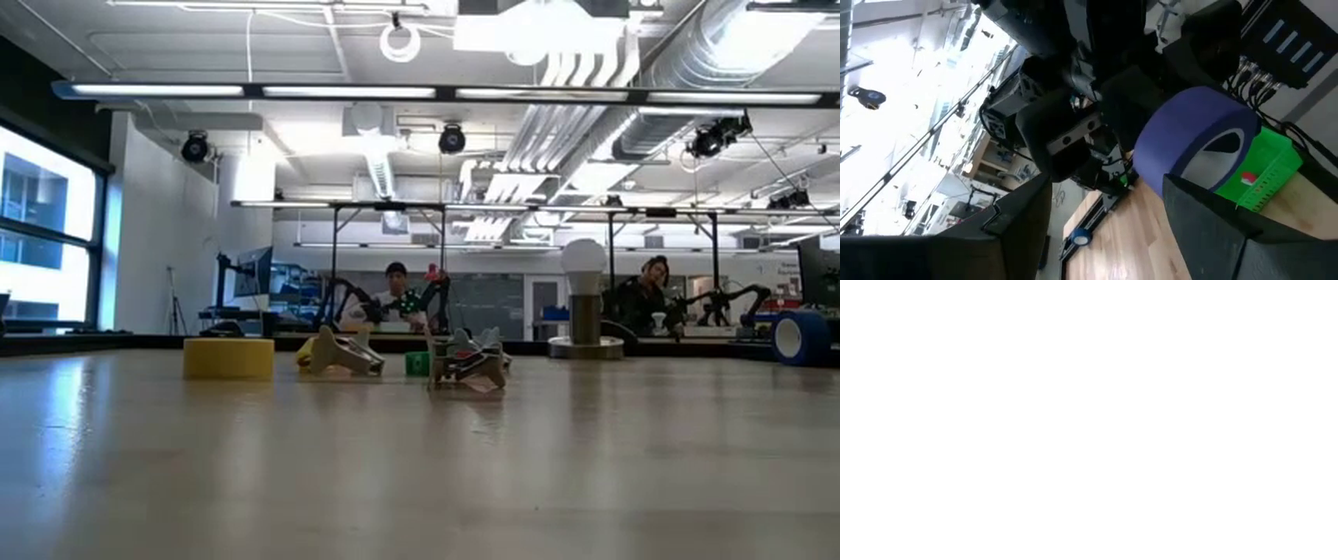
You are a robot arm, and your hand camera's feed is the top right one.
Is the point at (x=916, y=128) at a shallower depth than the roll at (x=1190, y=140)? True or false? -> False
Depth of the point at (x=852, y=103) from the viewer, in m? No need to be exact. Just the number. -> 3.17
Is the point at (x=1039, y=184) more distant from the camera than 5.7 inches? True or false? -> False
